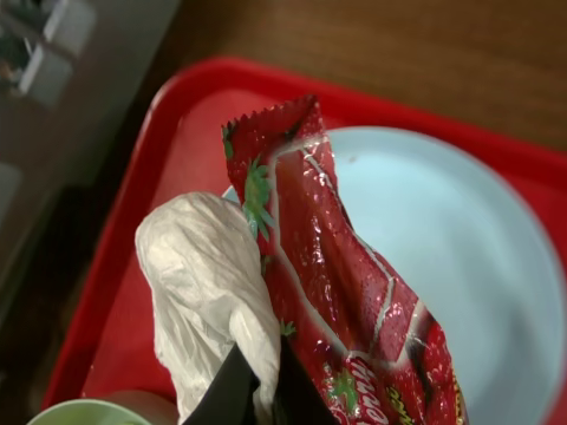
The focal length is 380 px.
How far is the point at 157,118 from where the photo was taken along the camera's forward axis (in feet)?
0.748

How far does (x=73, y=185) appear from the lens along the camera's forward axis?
0.772 feet

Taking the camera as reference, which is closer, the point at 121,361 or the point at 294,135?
the point at 294,135

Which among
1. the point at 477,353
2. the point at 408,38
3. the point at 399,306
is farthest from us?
the point at 408,38

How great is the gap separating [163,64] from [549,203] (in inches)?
9.35

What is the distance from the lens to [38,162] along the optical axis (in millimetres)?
204

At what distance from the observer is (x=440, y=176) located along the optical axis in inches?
7.74

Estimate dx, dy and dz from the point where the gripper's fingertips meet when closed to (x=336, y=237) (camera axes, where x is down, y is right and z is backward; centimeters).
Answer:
(-2.8, 2.0, -1.2)

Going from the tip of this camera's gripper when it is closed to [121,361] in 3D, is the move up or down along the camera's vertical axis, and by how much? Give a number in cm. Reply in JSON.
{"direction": "down", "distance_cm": 6.1}

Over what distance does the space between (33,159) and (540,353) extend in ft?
0.896

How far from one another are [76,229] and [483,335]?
250 mm

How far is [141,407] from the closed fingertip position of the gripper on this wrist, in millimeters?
141

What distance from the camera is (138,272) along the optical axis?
0.239m

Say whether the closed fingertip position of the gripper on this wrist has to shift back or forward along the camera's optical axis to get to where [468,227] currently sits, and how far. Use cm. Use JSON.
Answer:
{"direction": "forward", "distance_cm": 10.3}

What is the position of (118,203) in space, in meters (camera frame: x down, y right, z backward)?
(-0.005, -0.100, -0.227)

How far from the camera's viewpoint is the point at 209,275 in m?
0.092

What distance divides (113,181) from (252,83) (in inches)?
4.34

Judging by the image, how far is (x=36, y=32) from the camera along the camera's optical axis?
0.567 ft

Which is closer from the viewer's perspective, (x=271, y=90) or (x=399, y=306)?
(x=399, y=306)

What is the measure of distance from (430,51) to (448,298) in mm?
136

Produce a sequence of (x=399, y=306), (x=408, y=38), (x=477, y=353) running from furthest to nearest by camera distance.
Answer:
1. (x=408, y=38)
2. (x=477, y=353)
3. (x=399, y=306)

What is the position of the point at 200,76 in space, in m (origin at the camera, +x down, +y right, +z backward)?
(-0.082, -0.050, -0.226)

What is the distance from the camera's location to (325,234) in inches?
4.22

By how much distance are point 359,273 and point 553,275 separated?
0.417ft

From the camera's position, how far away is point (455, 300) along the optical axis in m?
0.202

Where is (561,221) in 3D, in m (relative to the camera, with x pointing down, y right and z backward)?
(0.005, 0.141, -0.201)

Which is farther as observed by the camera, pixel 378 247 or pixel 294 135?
pixel 378 247
